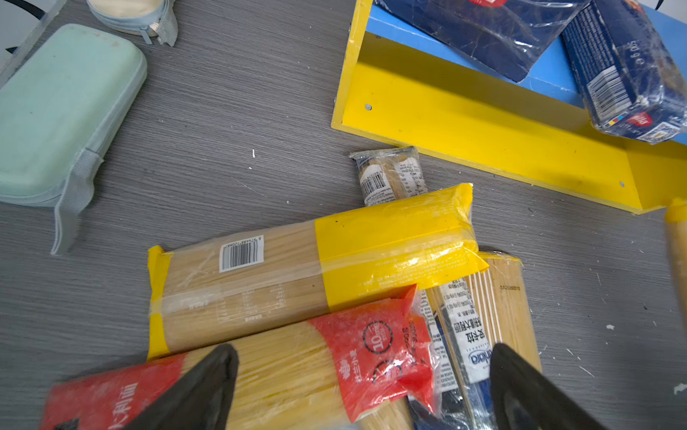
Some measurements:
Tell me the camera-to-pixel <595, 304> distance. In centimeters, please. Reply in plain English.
Looking through the camera, pixel <595, 304> is about 32.7 cm away.
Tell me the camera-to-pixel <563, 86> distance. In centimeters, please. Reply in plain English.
Looking through the camera, pixel <563, 86> is about 22.8 cm away.
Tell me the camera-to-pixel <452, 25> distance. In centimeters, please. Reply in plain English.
Looking through the camera, pixel <452, 25> is about 19.2 cm away.
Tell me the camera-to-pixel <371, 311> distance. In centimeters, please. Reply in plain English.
Looking through the camera, pixel <371, 311> is about 20.2 cm away.
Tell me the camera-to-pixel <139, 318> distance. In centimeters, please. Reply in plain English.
Looking through the camera, pixel <139, 318> is about 24.3 cm away.
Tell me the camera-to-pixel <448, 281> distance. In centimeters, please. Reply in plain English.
Looking through the camera, pixel <448, 281> is about 23.2 cm away.
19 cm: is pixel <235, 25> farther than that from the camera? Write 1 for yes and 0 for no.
1
